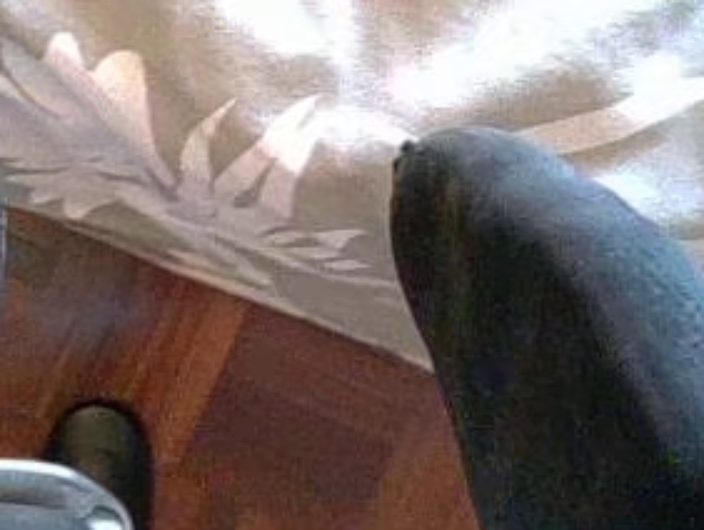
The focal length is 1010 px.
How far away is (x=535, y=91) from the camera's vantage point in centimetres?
24.9

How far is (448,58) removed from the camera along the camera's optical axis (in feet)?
0.802

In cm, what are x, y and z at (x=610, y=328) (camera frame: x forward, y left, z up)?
(6.8, -1.6, -0.4)

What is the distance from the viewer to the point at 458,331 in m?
0.092

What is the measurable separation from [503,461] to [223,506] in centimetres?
60.8

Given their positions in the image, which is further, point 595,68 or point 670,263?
point 595,68

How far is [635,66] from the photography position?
0.246 metres

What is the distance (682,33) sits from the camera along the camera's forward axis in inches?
9.60

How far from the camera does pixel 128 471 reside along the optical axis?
2.021 ft

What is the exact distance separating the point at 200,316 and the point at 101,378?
79 mm

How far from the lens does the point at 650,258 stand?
72 mm

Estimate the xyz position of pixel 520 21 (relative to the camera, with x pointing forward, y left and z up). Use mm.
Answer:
(241, -37, 56)

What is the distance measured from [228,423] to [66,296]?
138 millimetres

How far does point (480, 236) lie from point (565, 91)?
17.2 centimetres

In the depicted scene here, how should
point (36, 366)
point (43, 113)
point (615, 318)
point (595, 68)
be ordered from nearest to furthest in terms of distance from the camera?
point (615, 318)
point (595, 68)
point (43, 113)
point (36, 366)

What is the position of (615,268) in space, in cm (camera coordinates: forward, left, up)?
(7.1, -1.7, 0.0)

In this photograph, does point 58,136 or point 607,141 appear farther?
point 58,136

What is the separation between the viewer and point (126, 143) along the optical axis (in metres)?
0.290

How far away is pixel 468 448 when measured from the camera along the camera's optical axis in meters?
0.090

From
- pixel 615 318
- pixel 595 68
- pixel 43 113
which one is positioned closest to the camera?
pixel 615 318

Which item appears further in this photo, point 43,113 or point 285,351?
point 285,351

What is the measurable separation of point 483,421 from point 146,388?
58.7 cm
